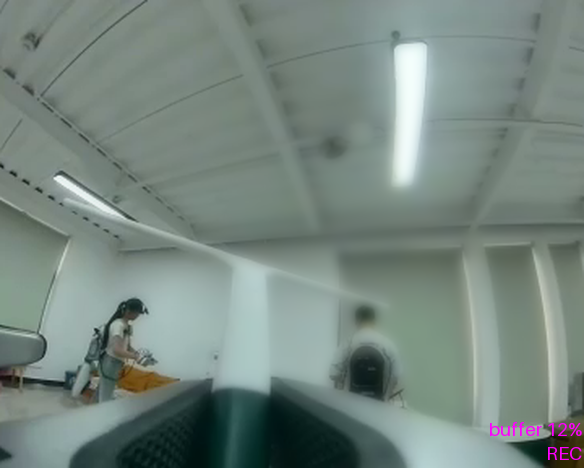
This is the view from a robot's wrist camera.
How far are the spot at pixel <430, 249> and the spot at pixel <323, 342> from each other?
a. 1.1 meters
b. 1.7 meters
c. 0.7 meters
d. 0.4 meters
b
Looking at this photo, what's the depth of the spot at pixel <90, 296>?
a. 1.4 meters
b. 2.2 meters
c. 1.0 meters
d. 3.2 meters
d
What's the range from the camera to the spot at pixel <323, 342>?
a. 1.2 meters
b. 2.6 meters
b
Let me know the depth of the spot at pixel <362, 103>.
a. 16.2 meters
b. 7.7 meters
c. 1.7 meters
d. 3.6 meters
c
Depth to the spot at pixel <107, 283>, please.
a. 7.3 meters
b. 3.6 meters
b
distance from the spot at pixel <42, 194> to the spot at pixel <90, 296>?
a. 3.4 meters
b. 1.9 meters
b
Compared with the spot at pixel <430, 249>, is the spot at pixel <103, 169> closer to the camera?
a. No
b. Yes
b
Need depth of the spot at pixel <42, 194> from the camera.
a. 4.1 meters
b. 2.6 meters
b
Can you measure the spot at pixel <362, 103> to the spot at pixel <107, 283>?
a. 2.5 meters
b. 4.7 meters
b
